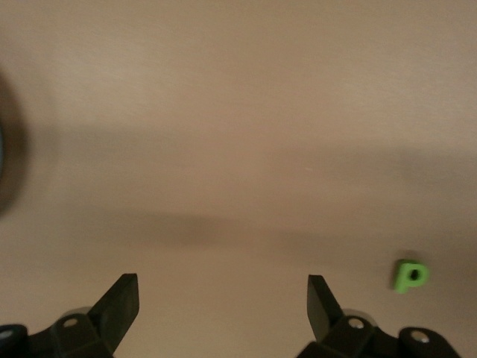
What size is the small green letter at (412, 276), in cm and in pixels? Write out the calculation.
Real size ~ 2.9 cm
Edges: (396, 276), (428, 276)
Size in pixels = 428 - 396 = 32 px
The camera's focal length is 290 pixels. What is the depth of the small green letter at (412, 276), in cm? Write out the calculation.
Depth = focal length * real size / size in pixels = 290 * 2.9 / 32 = 26.3 cm
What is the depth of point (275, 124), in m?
0.254
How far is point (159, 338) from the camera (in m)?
0.310
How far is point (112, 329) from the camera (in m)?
0.121
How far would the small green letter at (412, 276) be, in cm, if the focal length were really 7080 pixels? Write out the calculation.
Depth = focal length * real size / size in pixels = 7080 * 2.9 / 32 = 641.6 cm
